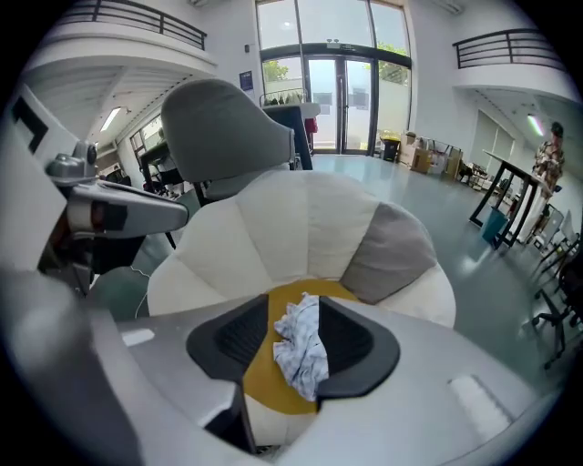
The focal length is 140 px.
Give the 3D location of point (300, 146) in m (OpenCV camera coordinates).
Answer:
(0.022, -0.334, 0.496)

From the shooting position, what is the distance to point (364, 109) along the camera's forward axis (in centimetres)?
228.1

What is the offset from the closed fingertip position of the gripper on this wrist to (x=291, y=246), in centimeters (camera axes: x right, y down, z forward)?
(-0.4, -0.4, 30.7)

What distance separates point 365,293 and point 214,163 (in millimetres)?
583

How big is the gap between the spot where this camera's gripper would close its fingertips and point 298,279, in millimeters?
349

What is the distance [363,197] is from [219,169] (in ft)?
1.444

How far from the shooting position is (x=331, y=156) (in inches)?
115.50

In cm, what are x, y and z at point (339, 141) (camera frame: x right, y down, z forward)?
(106.4, -211.1, 285.5)

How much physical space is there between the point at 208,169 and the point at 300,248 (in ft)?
1.221

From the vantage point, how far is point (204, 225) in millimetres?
357

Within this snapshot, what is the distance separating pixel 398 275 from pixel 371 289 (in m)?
0.089

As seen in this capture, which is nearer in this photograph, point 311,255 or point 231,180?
point 311,255

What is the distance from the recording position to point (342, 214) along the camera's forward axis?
1.287ft

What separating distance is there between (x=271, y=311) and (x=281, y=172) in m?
0.427

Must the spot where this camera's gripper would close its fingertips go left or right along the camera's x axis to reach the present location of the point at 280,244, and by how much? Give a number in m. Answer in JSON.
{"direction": "left", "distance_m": 0.036}

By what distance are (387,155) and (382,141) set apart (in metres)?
0.345

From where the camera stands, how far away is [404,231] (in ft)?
1.115

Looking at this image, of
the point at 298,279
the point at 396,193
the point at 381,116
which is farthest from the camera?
the point at 381,116

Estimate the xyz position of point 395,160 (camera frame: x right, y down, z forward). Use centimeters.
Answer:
(238.1, -163.7, 259.8)

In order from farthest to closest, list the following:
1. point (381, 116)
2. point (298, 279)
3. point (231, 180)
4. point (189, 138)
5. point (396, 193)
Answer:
point (381, 116), point (396, 193), point (231, 180), point (298, 279), point (189, 138)

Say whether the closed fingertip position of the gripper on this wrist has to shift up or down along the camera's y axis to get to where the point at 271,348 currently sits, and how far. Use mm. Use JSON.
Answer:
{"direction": "down", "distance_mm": 228}

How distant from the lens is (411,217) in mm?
350

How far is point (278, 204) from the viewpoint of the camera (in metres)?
0.403

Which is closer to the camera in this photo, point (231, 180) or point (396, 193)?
point (231, 180)

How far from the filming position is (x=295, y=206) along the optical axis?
40.6 cm

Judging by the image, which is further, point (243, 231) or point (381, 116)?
point (381, 116)

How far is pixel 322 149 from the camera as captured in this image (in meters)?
3.050
